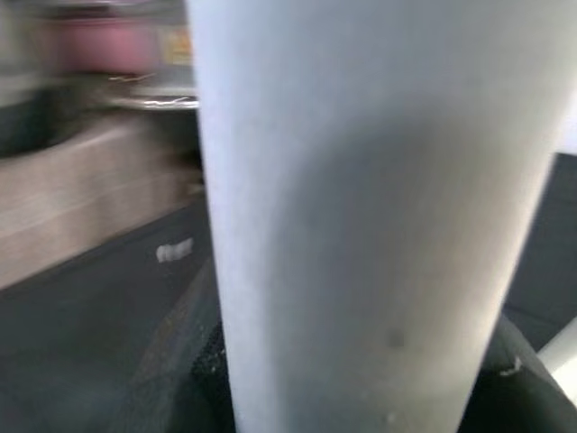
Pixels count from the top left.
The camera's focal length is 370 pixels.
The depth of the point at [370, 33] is 4 centimeters.
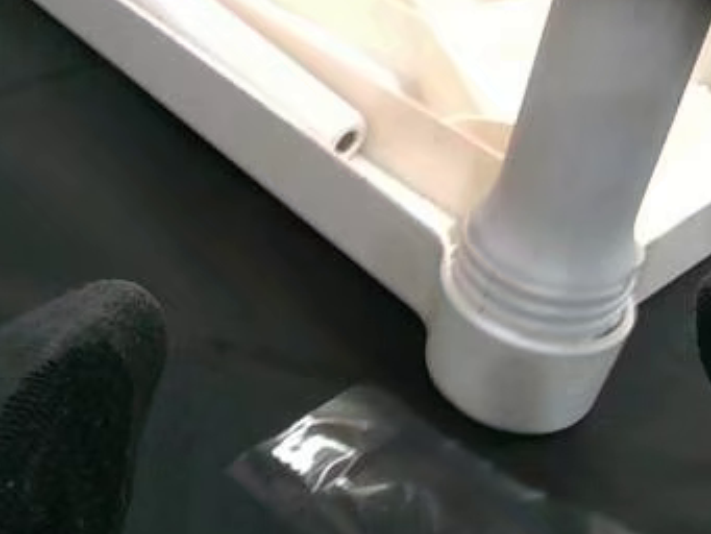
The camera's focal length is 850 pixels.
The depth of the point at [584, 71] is 19 centimeters.
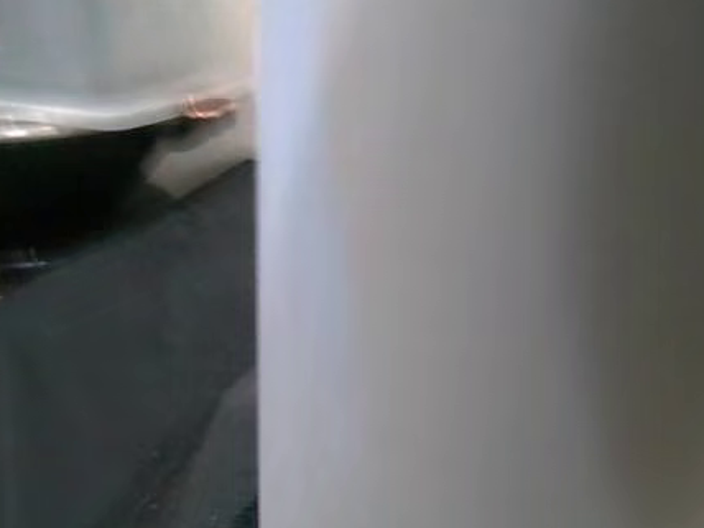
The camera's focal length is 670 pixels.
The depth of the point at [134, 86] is 57 centimeters.
